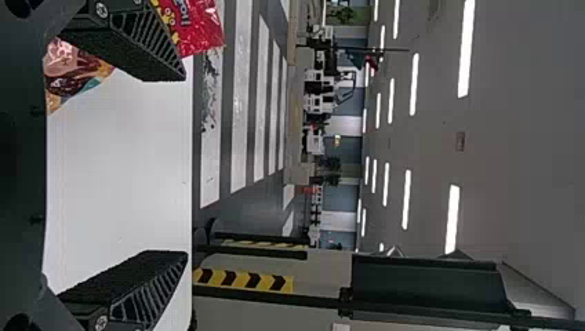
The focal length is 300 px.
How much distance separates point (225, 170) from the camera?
116.63 inches

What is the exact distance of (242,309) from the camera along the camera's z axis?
230.5 cm

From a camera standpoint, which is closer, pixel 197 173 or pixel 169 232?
pixel 169 232

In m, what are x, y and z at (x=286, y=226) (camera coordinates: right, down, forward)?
(-0.269, 1.549, 7.409)

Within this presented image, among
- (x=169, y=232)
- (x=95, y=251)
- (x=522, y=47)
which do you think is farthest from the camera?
(x=522, y=47)

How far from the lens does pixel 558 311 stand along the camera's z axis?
2005 millimetres

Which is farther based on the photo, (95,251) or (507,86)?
(507,86)

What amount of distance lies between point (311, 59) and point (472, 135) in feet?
13.167

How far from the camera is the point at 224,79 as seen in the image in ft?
9.206

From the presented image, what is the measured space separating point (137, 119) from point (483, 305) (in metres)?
1.646

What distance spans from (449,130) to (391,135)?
406.2 cm

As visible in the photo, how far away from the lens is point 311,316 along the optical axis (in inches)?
88.09

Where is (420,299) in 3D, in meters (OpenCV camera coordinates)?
(0.591, 0.654, 1.432)

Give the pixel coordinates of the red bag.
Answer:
(196, 26)

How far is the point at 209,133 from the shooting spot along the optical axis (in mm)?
2533

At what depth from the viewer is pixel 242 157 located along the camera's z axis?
3.504 m

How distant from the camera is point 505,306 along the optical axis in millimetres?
1389

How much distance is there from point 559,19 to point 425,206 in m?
3.396
